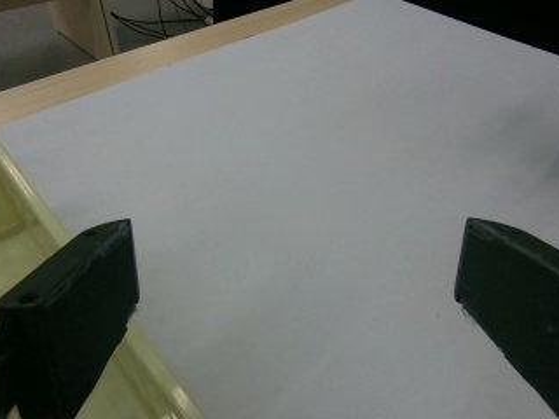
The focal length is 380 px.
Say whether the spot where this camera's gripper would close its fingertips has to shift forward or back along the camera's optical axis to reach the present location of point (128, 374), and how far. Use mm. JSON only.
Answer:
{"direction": "forward", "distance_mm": 65}

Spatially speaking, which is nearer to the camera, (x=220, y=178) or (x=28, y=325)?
(x=28, y=325)

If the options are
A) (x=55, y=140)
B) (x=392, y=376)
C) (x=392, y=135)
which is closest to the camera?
(x=392, y=376)

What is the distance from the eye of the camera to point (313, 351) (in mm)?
212

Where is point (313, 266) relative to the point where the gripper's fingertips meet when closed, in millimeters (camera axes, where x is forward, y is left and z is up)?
(137, -16, -30)

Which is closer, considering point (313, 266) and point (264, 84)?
point (313, 266)

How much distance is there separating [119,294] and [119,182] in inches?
8.93

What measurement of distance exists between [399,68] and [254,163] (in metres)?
0.24

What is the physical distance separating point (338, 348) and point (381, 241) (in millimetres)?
88

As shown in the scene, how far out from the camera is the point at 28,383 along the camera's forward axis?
2.40 inches

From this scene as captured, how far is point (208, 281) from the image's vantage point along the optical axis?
0.774 feet

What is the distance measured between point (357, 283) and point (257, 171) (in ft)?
0.40

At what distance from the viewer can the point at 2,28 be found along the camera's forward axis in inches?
75.85

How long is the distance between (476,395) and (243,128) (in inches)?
10.39

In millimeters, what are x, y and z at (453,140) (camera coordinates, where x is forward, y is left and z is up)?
(358, -162, 64)

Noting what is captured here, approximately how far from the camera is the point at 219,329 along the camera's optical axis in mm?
216

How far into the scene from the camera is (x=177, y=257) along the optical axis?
247 mm

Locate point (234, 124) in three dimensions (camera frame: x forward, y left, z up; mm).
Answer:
(351, 42, 78)

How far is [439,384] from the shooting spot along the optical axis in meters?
0.20

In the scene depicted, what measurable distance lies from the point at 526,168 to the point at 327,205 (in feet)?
0.62

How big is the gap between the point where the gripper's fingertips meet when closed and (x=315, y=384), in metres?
0.12

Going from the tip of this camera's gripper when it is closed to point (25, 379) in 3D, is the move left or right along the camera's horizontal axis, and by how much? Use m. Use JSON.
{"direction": "left", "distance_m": 0.048}

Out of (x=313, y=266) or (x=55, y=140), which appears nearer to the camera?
(x=313, y=266)

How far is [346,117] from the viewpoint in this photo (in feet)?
1.22

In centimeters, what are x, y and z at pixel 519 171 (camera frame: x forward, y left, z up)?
(33.4, -20.8, 3.3)

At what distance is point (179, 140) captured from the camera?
329 mm

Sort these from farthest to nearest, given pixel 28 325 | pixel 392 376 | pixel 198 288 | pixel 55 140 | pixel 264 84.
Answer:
pixel 264 84, pixel 55 140, pixel 198 288, pixel 392 376, pixel 28 325
